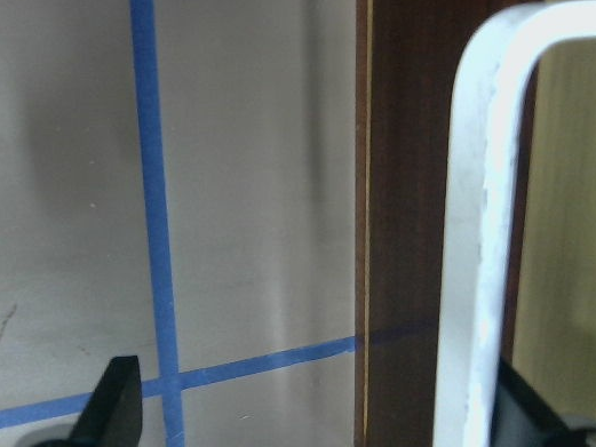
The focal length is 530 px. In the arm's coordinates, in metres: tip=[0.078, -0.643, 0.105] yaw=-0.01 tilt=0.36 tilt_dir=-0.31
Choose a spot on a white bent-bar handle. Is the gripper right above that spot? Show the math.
White bent-bar handle: at (476, 240)
Going straight down, the gripper lands at: (207, 246)
Offset right in the picture ≈ 0.034 m
Offset up in the picture ≈ 0.046 m
Picture right, in the arm's axes = (cos(yaw), sin(yaw)) = (cos(-0.01), sin(-0.01)) = (1.000, -0.010)
Picture up, in the arm's axes = (-sin(yaw), cos(yaw)) = (0.010, 1.000)
Move = offset right × picture right + offset up × picture up = 0.034 × (1.000, -0.010) + 0.046 × (0.010, 1.000) = (0.034, 0.046) m
Target = tip + move = (0.078, -0.643) + (0.034, 0.046) = (0.112, -0.597) m
Length of the move = √(0.034² + 0.046²) = 0.057 m
Lined up (within 0.02 m)? 0.057 ≥ 0.02, so no
